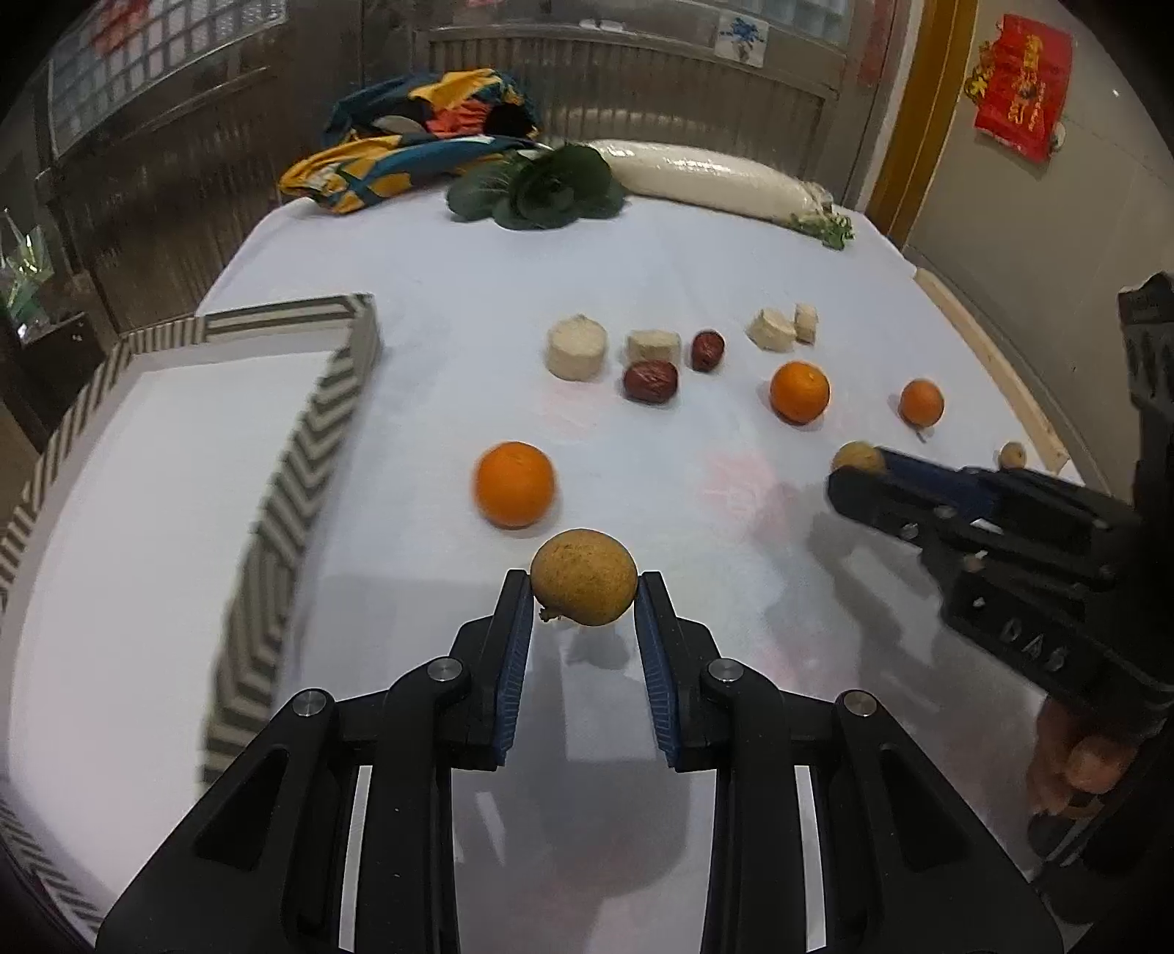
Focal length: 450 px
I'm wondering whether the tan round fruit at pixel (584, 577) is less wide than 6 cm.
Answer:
yes
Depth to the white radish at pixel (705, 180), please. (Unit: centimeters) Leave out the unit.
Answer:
40.1
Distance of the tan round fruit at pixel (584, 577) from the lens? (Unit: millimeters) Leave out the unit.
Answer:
109
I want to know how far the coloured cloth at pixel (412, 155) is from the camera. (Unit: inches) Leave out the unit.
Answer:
14.3
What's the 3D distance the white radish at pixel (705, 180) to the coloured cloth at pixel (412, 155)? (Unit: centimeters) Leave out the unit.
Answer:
31.7
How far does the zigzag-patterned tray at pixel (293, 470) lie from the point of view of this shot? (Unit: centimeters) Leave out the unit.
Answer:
14.4
